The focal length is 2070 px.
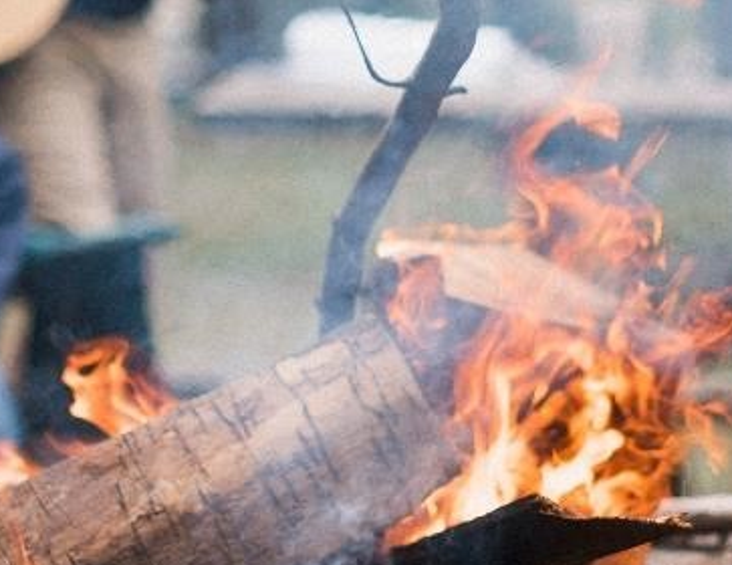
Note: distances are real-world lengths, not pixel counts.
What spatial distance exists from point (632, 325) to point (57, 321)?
88.9 inches

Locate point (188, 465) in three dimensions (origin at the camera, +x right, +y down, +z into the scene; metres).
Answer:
(-0.23, 0.24, 2.72)

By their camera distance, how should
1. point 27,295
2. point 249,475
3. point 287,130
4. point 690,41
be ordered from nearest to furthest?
point 249,475 → point 27,295 → point 287,130 → point 690,41

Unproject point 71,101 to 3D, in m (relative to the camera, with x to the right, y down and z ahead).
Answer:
(-0.78, -0.48, 5.48)

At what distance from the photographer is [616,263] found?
310 cm

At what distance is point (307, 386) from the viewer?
2.77 meters

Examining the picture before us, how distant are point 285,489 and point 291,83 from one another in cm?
462

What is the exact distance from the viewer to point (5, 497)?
2.75 m

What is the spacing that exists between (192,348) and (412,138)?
5.41 metres

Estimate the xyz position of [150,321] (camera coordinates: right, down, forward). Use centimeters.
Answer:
(-53, 10, 510)

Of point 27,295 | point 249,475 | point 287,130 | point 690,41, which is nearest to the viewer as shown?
point 249,475

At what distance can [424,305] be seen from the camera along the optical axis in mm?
2837

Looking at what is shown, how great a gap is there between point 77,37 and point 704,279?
78.0 inches

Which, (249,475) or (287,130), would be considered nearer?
(249,475)

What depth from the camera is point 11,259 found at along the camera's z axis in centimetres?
413

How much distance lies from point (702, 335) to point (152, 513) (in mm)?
852

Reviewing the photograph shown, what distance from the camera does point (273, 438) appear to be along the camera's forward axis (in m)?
2.73

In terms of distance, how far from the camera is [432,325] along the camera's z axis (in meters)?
2.83

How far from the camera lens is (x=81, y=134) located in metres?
5.50

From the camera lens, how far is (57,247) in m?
4.79

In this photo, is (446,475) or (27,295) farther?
(27,295)

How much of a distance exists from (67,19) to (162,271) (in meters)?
4.60

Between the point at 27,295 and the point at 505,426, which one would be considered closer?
the point at 505,426
